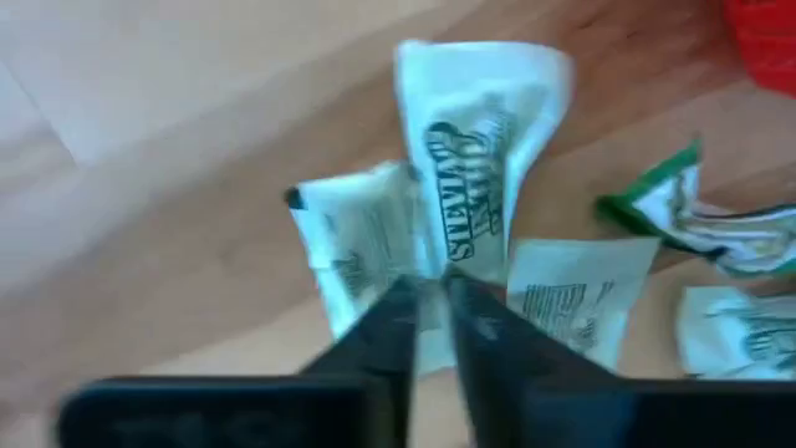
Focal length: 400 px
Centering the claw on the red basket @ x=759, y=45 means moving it 68 millimeters to the right and 63 millimeters up.
